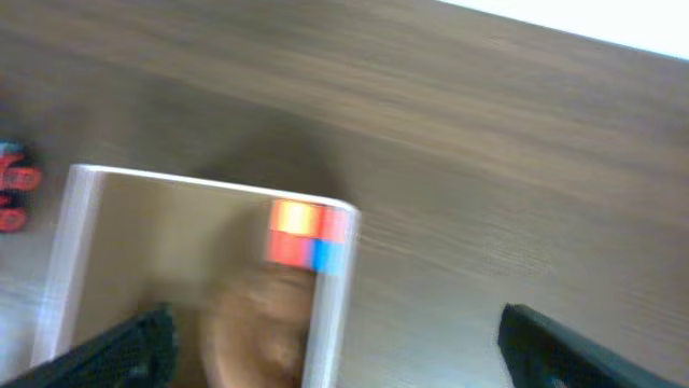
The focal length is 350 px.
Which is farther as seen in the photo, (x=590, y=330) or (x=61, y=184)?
(x=61, y=184)

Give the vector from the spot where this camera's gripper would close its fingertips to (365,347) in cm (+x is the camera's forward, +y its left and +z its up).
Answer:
(21.6, -2.2, -10.3)

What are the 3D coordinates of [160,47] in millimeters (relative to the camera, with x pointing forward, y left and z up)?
(362, 189, 151)

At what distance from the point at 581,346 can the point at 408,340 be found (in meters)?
0.260

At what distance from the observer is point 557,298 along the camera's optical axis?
299mm

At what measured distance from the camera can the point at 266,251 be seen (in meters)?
0.327

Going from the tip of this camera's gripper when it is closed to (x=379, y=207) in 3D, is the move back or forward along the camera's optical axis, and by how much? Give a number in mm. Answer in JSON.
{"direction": "forward", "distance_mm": 227}

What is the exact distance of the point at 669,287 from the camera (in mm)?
292

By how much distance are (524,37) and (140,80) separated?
385 millimetres

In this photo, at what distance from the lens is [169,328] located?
0.302 feet

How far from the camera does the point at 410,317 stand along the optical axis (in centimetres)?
30.9

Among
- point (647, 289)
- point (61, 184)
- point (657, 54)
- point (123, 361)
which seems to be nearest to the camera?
point (123, 361)

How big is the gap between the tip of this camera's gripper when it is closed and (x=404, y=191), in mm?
236

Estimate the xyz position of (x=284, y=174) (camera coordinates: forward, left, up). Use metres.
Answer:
(0.334, 0.054, 0.018)

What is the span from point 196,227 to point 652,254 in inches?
16.07

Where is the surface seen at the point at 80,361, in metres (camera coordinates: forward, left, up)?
(0.061, 0.046, -0.030)

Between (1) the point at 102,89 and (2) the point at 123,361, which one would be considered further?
(1) the point at 102,89

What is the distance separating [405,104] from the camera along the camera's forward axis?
12.97 inches

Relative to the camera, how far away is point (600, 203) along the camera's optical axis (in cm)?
30.4

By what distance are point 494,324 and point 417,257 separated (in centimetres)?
8.8

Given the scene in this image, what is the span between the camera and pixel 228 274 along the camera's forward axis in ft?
1.076

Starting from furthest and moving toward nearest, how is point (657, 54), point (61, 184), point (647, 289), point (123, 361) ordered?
point (61, 184) → point (657, 54) → point (647, 289) → point (123, 361)

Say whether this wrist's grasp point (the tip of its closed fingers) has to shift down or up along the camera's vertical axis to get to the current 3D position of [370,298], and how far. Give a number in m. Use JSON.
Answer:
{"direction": "down", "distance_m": 0.060}

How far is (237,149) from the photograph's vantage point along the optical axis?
0.342m

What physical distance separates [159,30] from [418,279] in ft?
1.191

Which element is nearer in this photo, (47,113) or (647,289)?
(647,289)

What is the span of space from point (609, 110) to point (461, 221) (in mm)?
168
